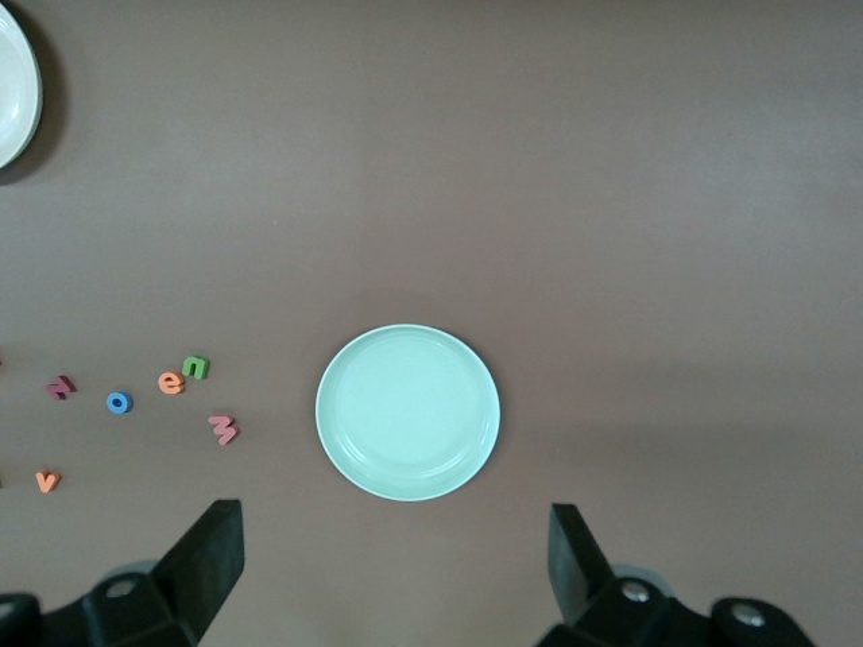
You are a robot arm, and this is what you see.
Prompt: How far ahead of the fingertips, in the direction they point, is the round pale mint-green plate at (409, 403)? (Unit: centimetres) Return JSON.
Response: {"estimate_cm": 41.0}

